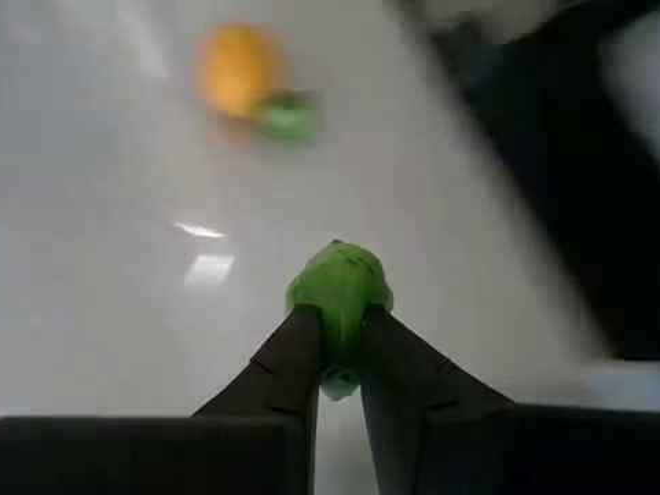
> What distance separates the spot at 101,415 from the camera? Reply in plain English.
Maybe 255 millimetres.
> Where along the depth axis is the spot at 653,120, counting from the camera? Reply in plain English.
Roughly 373 millimetres from the viewpoint.
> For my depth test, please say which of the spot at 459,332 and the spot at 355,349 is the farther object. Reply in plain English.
It would be the spot at 459,332.
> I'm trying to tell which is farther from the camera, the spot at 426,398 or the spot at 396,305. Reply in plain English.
My answer is the spot at 396,305.
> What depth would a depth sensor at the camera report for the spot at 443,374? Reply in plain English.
Around 71 millimetres.
